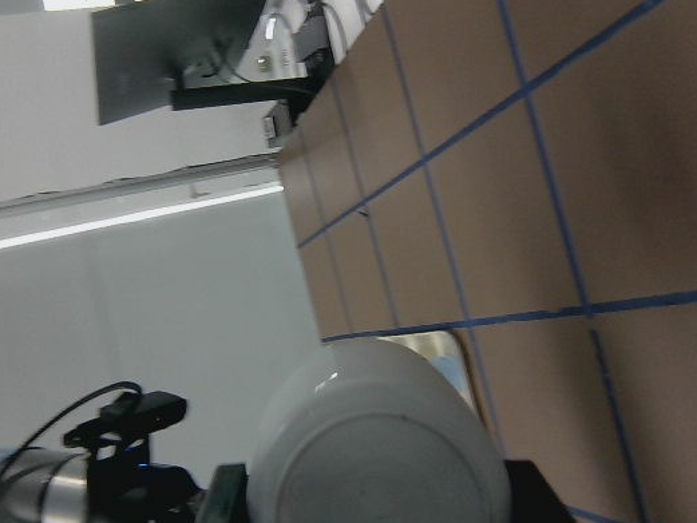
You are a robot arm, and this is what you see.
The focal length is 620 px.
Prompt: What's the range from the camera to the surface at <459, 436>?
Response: The camera is 5.4in from the surface at <459, 436>.

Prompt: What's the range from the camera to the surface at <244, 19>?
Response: The camera is 49.7in from the surface at <244, 19>.

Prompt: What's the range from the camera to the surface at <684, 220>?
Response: The camera is 20.5in from the surface at <684, 220>.

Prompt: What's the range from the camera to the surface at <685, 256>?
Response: The camera is 20.8in from the surface at <685, 256>.

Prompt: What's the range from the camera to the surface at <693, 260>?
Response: The camera is 20.6in from the surface at <693, 260>.

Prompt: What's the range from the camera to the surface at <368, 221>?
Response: The camera is 43.7in from the surface at <368, 221>.

